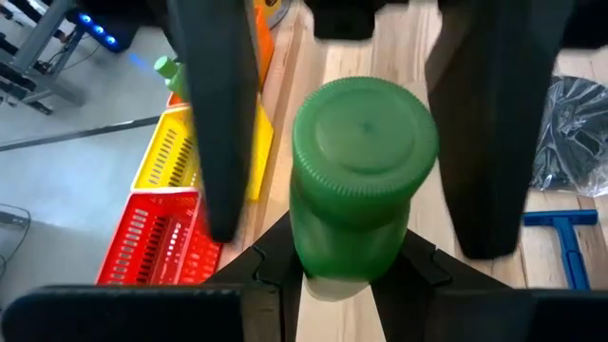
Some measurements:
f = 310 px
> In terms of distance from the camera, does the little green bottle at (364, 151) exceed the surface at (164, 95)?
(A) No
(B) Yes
(A)
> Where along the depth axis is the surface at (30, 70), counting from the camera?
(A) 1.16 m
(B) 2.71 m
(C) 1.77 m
(B)
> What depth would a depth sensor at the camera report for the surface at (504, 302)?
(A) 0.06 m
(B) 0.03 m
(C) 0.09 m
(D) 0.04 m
(D)
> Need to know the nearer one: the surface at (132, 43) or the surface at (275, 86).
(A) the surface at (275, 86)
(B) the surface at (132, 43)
(A)
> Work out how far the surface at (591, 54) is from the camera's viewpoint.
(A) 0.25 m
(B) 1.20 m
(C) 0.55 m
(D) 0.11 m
(A)
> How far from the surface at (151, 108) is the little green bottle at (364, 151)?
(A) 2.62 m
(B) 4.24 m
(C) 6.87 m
(A)
